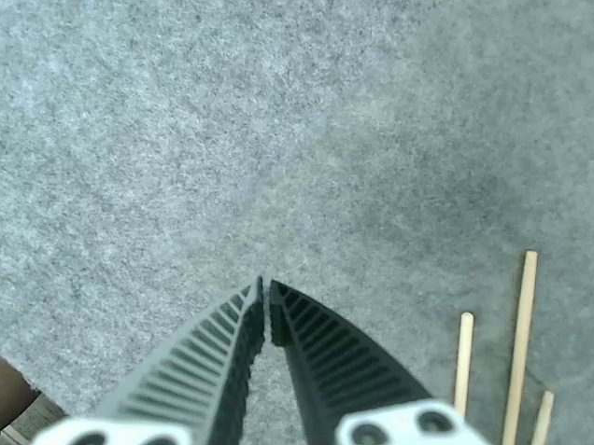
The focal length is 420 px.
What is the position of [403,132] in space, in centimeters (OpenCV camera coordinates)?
(4.6, -3.9, 18.1)

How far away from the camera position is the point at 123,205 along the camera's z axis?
0.19 meters

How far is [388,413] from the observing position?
76 millimetres

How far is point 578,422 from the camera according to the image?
0.22 meters

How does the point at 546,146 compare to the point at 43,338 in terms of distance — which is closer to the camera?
the point at 546,146

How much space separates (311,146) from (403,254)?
0.07 m

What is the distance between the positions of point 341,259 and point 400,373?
108mm

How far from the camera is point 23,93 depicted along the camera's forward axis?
177 millimetres

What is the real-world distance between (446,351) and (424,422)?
0.470 feet

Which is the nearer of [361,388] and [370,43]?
[361,388]

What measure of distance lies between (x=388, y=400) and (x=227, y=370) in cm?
3.4

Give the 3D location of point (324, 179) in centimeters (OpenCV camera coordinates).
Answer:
(1.2, -1.9, 18.7)

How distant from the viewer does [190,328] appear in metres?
0.10

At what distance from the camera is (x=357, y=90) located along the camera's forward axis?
0.18 meters

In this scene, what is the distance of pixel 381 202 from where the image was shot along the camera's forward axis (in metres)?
0.19

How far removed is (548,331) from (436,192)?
90mm

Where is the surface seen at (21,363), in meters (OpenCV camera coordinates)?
(-0.135, 0.069, 0.206)

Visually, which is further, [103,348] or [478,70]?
[103,348]

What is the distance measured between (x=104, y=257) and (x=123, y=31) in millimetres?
98

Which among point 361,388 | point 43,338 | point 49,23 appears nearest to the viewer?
point 361,388

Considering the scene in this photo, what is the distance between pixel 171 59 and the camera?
17.4 centimetres

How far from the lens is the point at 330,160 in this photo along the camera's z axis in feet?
0.60

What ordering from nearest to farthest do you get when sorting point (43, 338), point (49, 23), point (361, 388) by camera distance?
1. point (361, 388)
2. point (49, 23)
3. point (43, 338)
